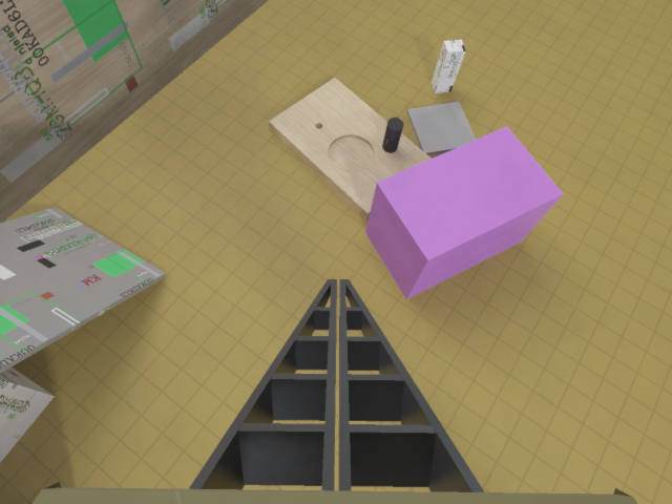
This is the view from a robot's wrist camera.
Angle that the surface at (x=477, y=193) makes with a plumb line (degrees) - 90°
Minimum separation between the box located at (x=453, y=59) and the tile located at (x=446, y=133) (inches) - 0.6 in
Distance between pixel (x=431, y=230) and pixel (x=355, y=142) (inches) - 6.2 in
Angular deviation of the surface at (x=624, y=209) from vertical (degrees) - 90°
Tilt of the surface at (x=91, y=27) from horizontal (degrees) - 90°
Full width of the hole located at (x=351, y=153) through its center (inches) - 1.7 in
